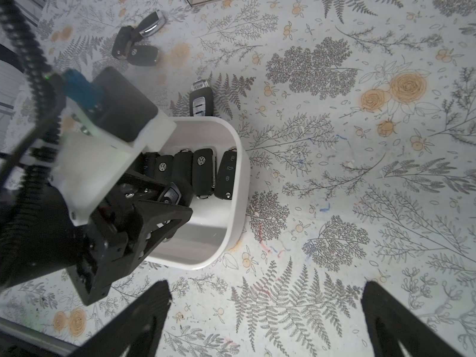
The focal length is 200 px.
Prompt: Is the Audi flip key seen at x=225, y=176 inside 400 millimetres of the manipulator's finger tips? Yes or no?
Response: yes

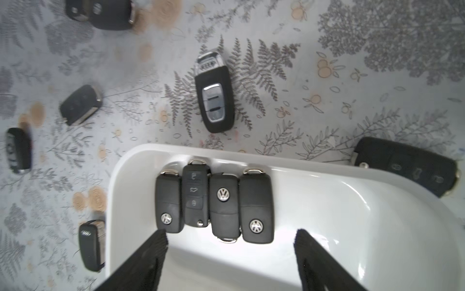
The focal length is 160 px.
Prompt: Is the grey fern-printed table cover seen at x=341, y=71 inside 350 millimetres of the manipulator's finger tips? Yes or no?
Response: yes

